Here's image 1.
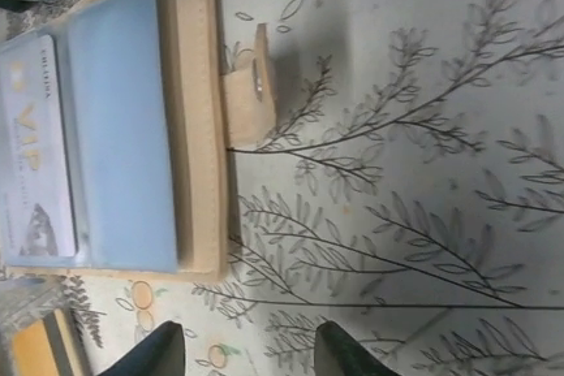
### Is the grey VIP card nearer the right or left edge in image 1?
Left.

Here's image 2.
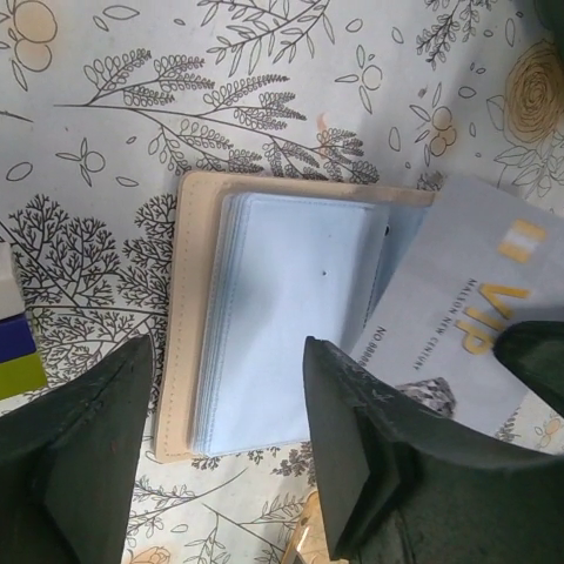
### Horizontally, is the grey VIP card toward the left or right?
Right.

